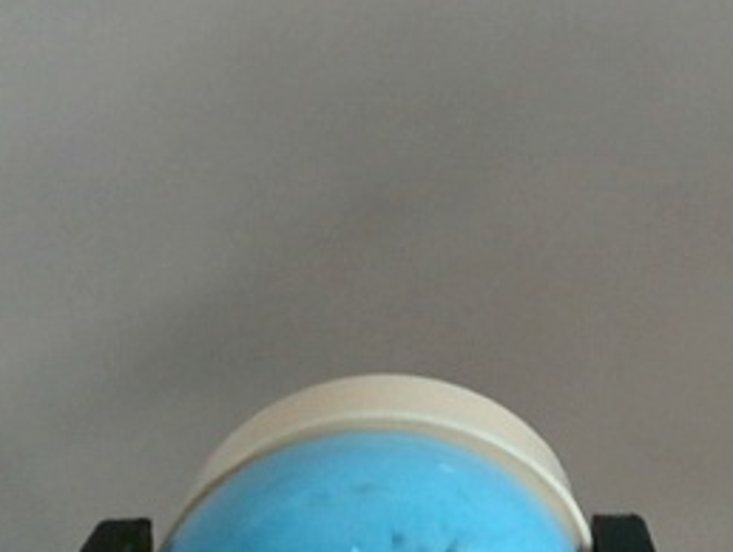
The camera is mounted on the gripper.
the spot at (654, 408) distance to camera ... 14 in.
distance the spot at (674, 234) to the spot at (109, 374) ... 7 in.
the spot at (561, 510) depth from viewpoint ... 6 in.
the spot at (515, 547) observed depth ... 5 in.
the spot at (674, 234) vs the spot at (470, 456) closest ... The spot at (470, 456).
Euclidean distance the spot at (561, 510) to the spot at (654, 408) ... 9 in.
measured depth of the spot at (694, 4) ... 12 in.
